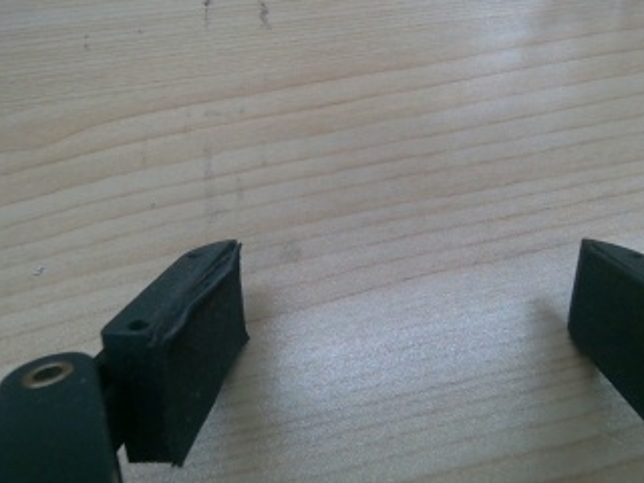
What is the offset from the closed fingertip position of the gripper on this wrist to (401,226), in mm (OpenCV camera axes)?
(2, -12, 5)

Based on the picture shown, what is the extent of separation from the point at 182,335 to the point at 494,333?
7.1cm

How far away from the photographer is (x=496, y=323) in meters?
0.103

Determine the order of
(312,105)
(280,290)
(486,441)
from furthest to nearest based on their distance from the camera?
(312,105)
(280,290)
(486,441)

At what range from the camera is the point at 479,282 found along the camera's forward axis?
10.8 centimetres

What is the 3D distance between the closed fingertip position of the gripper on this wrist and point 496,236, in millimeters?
28

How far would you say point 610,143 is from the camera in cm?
12.4

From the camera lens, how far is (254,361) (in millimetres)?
104

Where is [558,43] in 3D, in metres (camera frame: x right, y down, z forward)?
(0.083, -0.070, 0.145)

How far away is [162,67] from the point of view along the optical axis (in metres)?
0.154

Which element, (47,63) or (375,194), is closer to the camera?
(375,194)

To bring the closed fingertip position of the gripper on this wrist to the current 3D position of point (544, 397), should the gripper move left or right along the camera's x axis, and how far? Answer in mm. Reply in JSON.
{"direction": "right", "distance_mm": 30}

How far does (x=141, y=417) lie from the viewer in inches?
2.57

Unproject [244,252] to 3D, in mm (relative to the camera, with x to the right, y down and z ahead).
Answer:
(-20, 3, 118)

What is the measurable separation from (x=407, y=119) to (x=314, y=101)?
30 mm

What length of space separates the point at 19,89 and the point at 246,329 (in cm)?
11.9

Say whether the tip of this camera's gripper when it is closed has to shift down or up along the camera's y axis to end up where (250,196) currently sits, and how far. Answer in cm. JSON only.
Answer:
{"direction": "up", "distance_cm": 2.0}

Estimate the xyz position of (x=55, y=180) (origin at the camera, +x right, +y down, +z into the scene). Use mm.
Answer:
(-78, -18, 135)

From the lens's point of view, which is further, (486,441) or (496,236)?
(496,236)

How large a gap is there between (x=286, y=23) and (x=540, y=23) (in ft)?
0.302

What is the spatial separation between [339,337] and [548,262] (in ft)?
0.189

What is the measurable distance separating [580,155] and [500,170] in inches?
1.00

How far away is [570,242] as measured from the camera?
0.364ft

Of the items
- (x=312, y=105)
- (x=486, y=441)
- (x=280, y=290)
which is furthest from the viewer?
(x=312, y=105)

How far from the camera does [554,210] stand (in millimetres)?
116

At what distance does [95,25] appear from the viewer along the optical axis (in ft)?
0.550

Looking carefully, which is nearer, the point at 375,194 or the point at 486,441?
the point at 486,441
